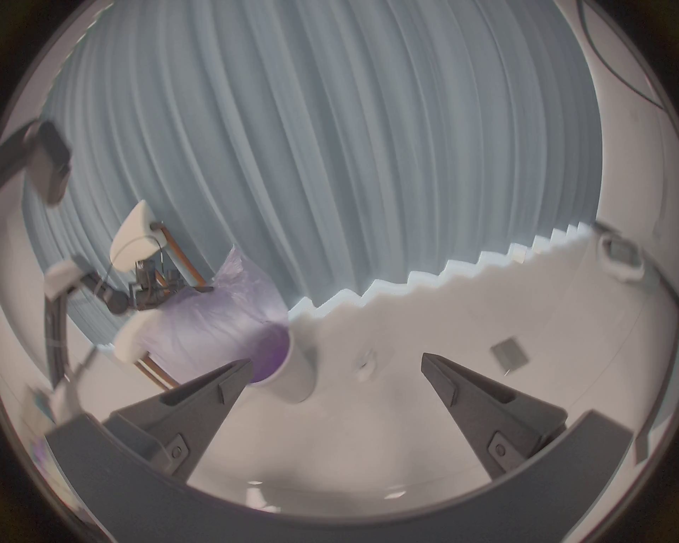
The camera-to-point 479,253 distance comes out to 72.8 centimetres.
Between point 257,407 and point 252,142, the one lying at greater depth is point 257,407.
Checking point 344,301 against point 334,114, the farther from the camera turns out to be point 344,301.
